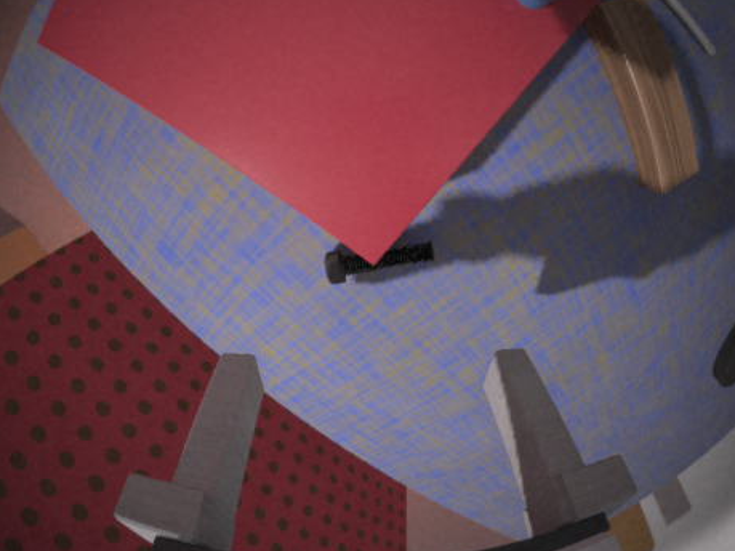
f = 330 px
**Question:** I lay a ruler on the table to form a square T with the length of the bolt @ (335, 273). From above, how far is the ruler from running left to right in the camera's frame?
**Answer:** ~74 deg

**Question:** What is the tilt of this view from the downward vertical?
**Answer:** ~26 deg

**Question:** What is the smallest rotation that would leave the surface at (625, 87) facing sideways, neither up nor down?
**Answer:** ~0 deg

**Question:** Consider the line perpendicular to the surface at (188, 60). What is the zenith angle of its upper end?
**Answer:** ~0 deg

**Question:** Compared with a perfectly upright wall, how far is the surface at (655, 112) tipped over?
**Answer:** ~89 deg

